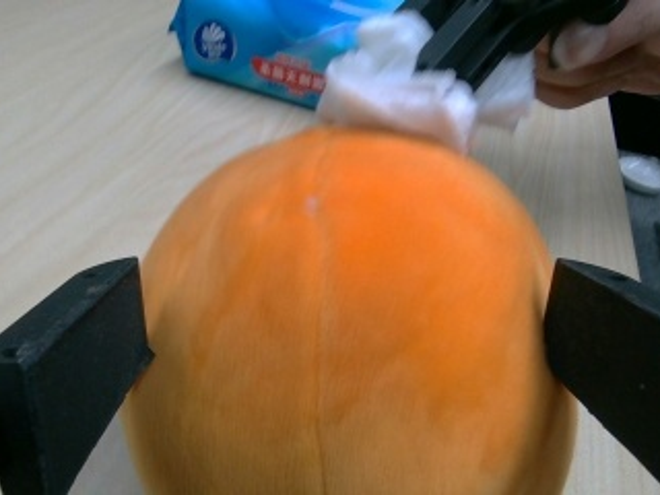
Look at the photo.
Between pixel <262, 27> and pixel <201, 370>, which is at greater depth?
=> Pixel <262, 27>.
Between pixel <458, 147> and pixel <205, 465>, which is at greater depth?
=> Pixel <458, 147>.
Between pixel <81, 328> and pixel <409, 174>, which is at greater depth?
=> Pixel <409, 174>.
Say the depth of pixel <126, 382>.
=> 0.083 m.
